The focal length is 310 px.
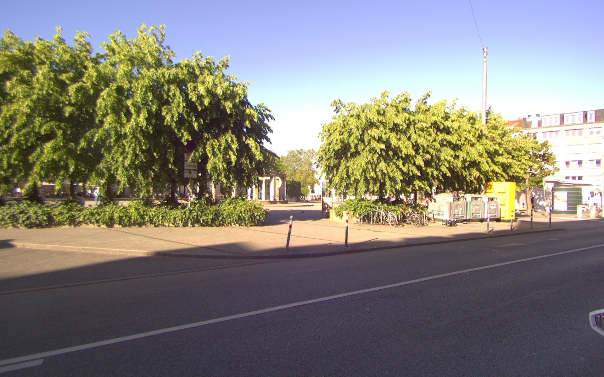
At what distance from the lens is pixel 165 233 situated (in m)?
10.7

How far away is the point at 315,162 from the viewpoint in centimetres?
1912

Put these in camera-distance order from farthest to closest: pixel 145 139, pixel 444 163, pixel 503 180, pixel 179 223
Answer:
pixel 503 180 → pixel 444 163 → pixel 179 223 → pixel 145 139

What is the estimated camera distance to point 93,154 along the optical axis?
12999mm

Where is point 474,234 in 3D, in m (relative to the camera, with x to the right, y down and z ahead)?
(6.95, 1.73, 12.63)

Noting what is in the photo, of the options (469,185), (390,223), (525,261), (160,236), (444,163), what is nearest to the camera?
(525,261)

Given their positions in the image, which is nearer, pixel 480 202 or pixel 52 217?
pixel 52 217

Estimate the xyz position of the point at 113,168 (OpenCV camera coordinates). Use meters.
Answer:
(-7.50, -0.85, 12.14)

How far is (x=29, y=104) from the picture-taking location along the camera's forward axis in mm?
10827

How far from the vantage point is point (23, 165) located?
11.8m

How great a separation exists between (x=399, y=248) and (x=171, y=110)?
967 centimetres

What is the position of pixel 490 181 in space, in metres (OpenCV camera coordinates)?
(12.17, -0.60, 20.23)

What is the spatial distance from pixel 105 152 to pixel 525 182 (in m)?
35.7

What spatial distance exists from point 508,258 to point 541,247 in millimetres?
2758

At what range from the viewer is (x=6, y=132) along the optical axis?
1150cm

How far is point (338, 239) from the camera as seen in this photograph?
10.6 metres

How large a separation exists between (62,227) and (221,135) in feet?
22.3

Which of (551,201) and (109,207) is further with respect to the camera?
(551,201)

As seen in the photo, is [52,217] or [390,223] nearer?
[52,217]

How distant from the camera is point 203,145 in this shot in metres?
13.3

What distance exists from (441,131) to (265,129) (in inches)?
398

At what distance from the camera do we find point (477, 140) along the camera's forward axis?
19.5 meters

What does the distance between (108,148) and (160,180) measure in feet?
7.34
